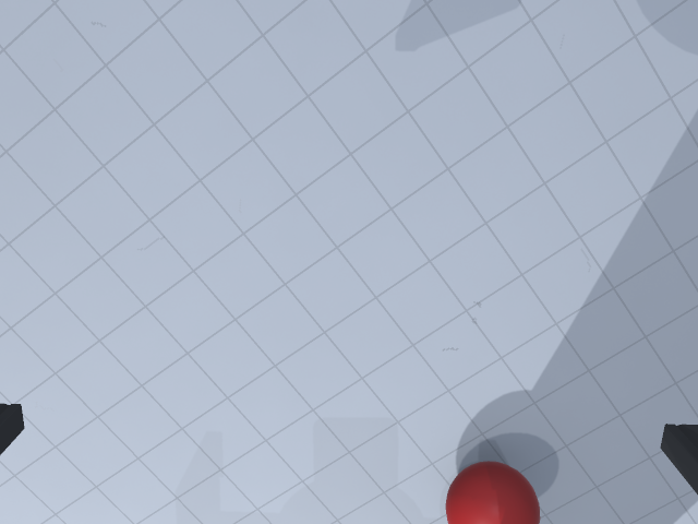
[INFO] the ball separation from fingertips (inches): 6.9
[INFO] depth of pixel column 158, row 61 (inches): 9.4
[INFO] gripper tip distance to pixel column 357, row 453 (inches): 7.6
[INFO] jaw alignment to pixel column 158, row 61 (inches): 2.8 to the left; 2.3 up
